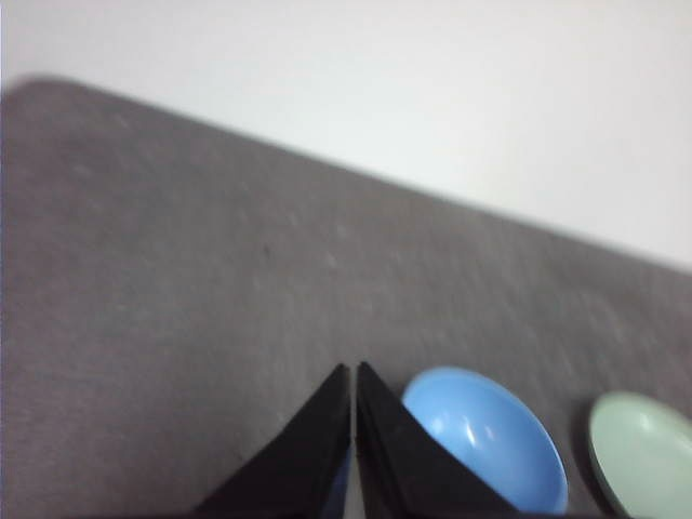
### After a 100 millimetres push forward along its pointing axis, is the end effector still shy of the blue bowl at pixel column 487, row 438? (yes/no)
Yes

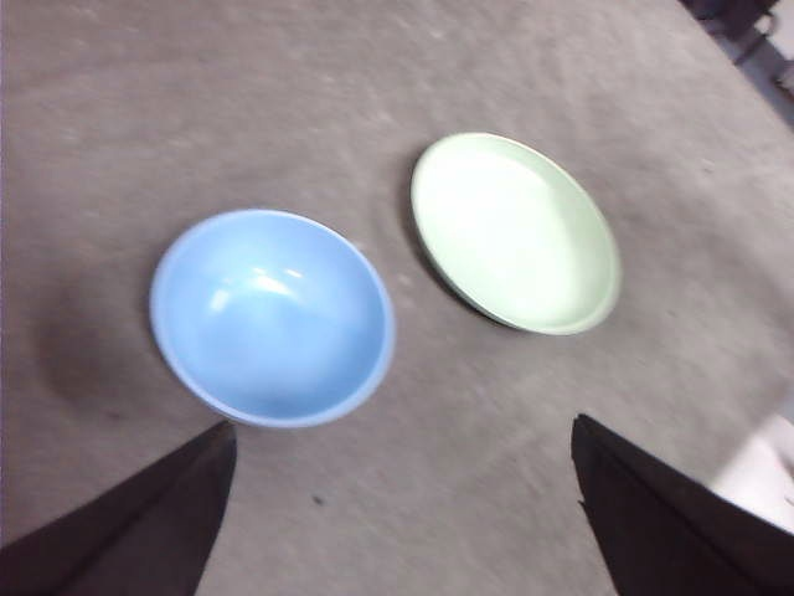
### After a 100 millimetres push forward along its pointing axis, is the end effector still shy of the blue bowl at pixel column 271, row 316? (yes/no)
Yes

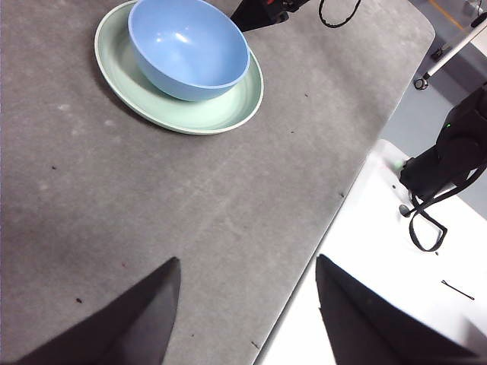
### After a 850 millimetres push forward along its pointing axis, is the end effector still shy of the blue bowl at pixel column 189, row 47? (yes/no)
No

